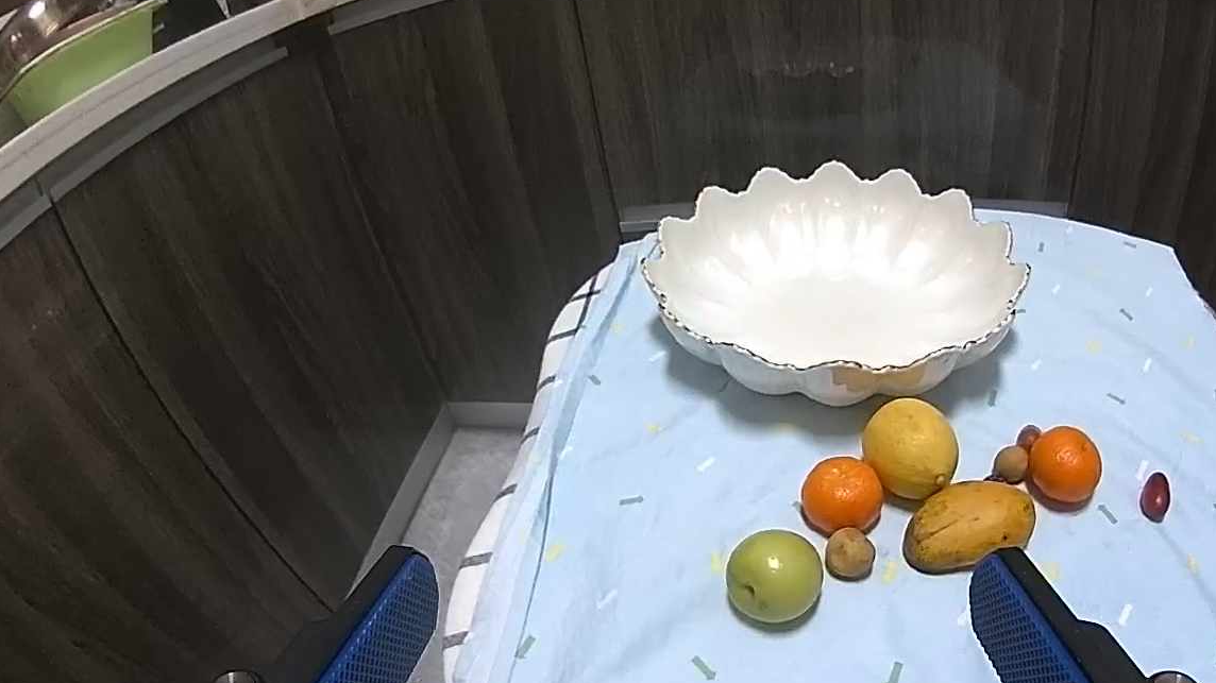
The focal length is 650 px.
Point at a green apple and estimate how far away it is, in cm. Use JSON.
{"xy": [774, 576], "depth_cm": 30.2}
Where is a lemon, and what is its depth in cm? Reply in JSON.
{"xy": [910, 446], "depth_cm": 34.7}
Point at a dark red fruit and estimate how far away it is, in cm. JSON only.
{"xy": [1154, 494], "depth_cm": 32.4}
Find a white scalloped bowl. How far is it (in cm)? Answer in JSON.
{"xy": [833, 292], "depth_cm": 53.1}
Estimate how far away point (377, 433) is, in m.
0.898
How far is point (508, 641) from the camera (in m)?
0.318
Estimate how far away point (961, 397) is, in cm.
42.9
